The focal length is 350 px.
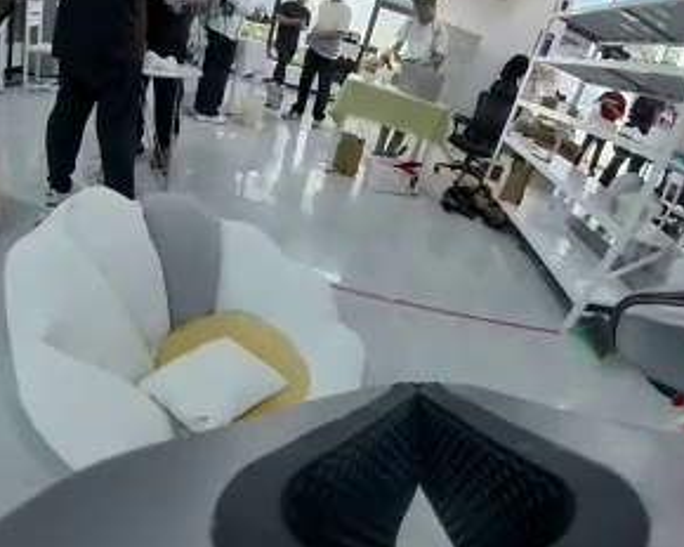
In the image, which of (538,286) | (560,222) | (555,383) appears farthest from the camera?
(560,222)

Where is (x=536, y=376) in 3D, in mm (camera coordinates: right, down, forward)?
(793, 457, 1351)

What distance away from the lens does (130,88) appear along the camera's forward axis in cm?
123.0

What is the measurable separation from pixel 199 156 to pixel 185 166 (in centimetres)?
20.4

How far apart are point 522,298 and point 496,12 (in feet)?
16.40

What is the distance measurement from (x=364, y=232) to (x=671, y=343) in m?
2.00

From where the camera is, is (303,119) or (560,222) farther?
(303,119)

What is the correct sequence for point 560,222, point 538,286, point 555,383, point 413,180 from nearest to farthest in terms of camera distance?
point 555,383 < point 538,286 < point 560,222 < point 413,180

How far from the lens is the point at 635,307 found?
0.10 metres

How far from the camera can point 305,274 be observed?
1.08m

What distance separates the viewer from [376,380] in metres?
1.22

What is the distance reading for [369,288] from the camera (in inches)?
64.43

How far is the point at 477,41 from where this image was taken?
4513mm

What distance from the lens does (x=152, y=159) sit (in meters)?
2.10

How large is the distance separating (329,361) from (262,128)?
2.93 m

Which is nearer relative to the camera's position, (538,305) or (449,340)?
(449,340)

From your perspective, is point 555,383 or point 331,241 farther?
point 331,241

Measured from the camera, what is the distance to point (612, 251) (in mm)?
1399

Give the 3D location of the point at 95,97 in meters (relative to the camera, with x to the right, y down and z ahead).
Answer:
(-1.030, -0.660, 1.238)

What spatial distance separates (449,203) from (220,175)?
1.69 meters

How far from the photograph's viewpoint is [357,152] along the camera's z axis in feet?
8.80

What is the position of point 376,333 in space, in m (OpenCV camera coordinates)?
(0.130, 0.238, 1.408)

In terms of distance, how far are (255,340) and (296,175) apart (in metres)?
1.83
